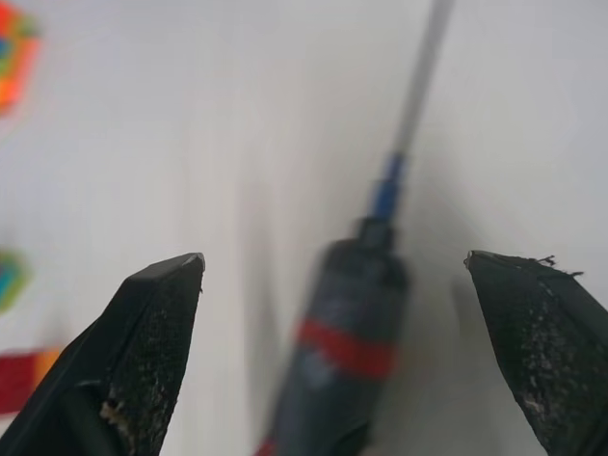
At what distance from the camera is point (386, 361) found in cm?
11.2

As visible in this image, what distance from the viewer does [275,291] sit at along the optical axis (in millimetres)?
173

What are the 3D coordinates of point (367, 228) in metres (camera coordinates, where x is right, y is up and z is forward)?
(0.022, 0.000, 0.132)

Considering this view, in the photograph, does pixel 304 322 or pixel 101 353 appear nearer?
pixel 101 353

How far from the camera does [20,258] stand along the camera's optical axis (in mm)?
301

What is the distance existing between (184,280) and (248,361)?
0.090 m

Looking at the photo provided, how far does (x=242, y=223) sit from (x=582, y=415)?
15.8cm

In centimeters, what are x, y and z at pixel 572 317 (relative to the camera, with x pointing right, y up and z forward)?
(4.5, -1.5, 6.3)

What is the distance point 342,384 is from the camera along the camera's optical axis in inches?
4.18

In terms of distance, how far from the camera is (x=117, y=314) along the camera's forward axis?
67 millimetres

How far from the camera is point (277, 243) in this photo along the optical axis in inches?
7.12

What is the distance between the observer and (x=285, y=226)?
0.594ft

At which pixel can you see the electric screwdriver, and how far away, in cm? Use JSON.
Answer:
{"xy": [338, 363], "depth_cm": 10.8}

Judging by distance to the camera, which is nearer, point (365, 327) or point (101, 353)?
point (101, 353)

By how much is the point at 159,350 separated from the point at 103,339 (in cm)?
1.2

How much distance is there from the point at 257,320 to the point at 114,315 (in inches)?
4.30

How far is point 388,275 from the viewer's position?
0.117m

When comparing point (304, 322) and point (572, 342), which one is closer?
point (572, 342)
